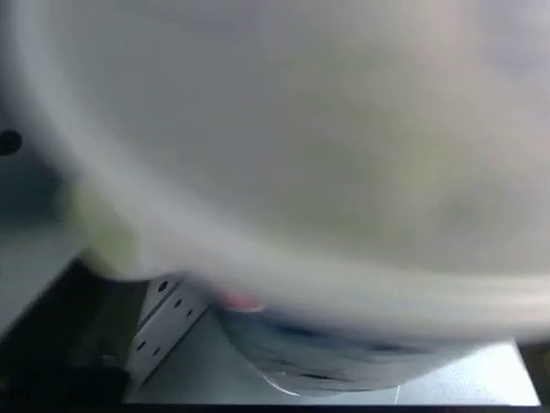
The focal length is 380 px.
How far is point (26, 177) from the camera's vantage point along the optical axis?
0.305 feet

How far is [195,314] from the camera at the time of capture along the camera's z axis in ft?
0.68

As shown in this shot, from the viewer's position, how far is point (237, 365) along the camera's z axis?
202 millimetres

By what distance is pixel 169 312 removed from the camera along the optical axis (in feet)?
0.59

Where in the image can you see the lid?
(321, 149)

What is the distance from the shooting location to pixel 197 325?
0.21 m

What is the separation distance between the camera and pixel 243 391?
197mm
